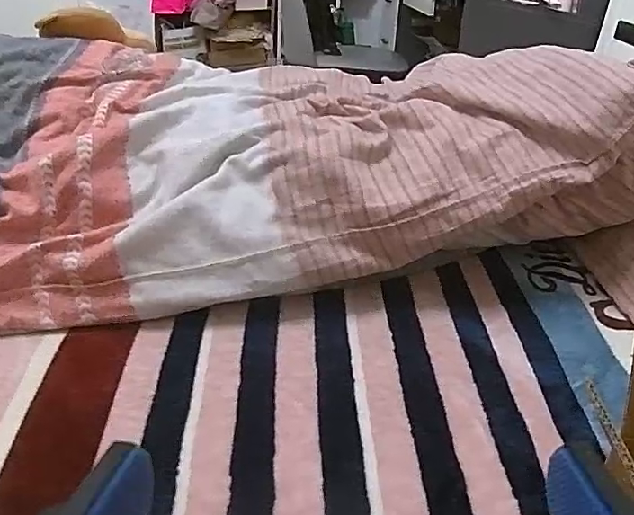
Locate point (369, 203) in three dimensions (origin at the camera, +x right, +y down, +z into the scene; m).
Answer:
(0.049, -0.052, 0.523)

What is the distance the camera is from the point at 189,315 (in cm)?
54.0

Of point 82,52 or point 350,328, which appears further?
point 82,52

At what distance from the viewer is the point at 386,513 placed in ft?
1.139

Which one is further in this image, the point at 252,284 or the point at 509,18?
the point at 509,18

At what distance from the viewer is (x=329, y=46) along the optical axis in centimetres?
202.1

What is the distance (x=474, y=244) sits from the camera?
0.614m

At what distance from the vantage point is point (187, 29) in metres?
2.525

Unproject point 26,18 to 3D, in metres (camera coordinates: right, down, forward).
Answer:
(-1.685, -1.400, 2.660)

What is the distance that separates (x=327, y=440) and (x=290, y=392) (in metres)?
0.062

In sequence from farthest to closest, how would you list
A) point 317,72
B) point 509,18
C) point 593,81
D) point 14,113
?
point 509,18 > point 317,72 > point 14,113 > point 593,81

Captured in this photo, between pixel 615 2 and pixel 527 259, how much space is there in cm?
105.7

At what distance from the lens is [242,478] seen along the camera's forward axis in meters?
0.371

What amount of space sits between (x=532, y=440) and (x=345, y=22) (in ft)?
8.650

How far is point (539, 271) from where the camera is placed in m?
0.633

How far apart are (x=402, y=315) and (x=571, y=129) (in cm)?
25.8

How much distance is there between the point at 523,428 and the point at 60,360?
415mm

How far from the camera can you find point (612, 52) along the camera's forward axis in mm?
1248

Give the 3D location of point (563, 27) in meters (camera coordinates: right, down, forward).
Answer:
(0.667, -0.649, 1.323)

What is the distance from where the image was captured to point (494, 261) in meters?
0.659

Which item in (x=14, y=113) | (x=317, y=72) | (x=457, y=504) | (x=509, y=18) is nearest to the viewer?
(x=457, y=504)

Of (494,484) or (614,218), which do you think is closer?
(494,484)

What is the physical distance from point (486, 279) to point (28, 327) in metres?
0.503
